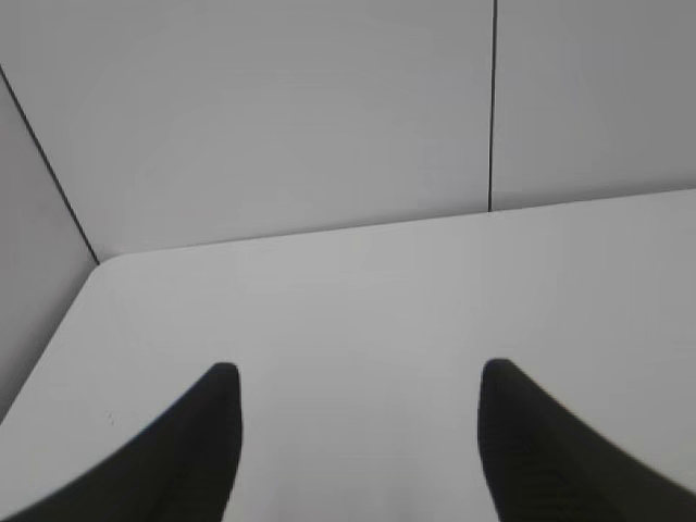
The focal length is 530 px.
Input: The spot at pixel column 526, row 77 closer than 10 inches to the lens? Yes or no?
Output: No
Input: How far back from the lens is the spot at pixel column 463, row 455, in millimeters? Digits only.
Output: 297
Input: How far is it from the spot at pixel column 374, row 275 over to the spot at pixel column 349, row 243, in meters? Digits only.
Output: 0.05
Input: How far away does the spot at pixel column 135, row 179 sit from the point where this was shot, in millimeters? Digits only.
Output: 501
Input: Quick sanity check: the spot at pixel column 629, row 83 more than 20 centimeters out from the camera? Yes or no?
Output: Yes
